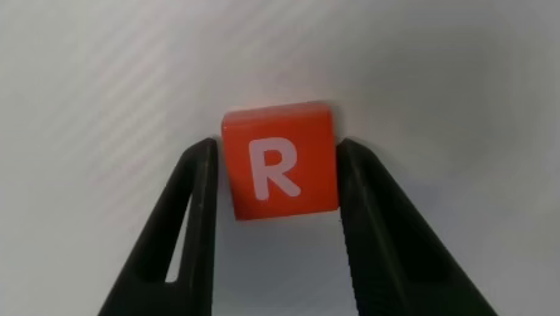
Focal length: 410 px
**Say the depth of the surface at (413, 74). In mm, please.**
About 119 millimetres from the camera.

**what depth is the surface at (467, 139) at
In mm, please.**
About 126 millimetres.

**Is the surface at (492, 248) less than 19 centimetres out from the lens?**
yes

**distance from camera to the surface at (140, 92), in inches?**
Maybe 4.6 inches.

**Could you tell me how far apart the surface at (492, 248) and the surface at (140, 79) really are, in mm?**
Best guess: 123 millimetres.

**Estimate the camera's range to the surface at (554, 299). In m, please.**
Estimated at 0.145 metres.

